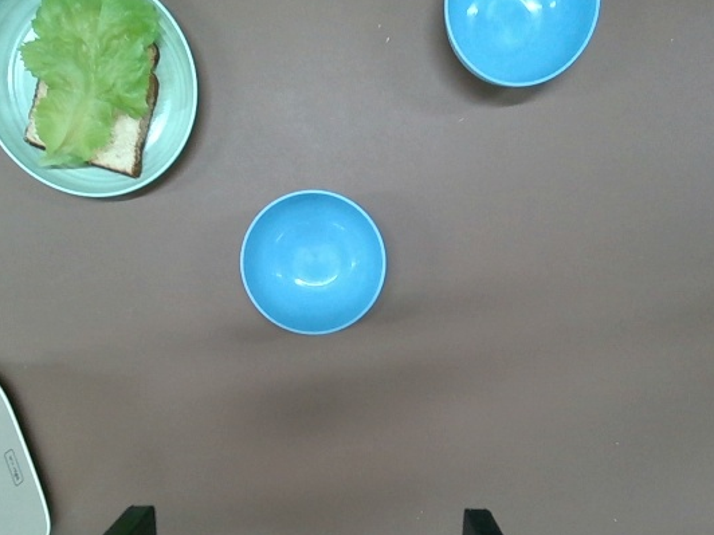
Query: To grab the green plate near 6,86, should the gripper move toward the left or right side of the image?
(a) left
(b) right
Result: a
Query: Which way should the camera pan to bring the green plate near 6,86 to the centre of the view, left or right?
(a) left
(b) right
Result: a
